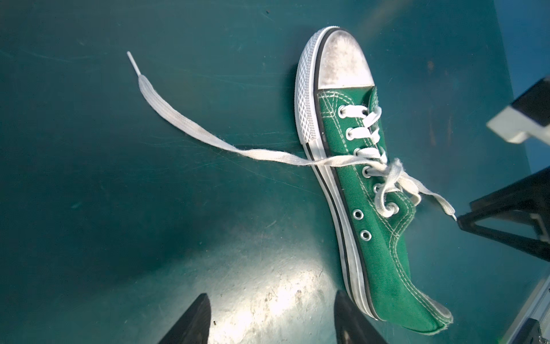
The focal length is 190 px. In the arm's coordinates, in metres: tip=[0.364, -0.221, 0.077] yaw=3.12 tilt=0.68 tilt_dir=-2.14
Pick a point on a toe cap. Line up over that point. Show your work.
Toe cap: at (342, 65)
Where the gripper would land: (237, 261)
Gap right in the picture ≈ 0.075 m
Gap up in the picture ≈ 0.148 m
Picture right, in the arm's axes = (cos(yaw), sin(yaw)) = (cos(3.12), sin(3.12)) = (-1.000, 0.022)
Picture up, in the arm's axes = (-sin(yaw), cos(yaw)) = (-0.022, -1.000)
Move = gap right × picture right + gap up × picture up = 0.075 × (-1.000, 0.022) + 0.148 × (-0.022, -1.000) = (-0.078, -0.146) m
Goal = tip + move = (0.364, -0.221) + (-0.078, -0.146) = (0.286, -0.367) m
Length of the move = √((-0.078)² + (-0.146)²) = 0.166 m
Lined up before moving (within 0.02 m)? 0.166 ≥ 0.02, so no
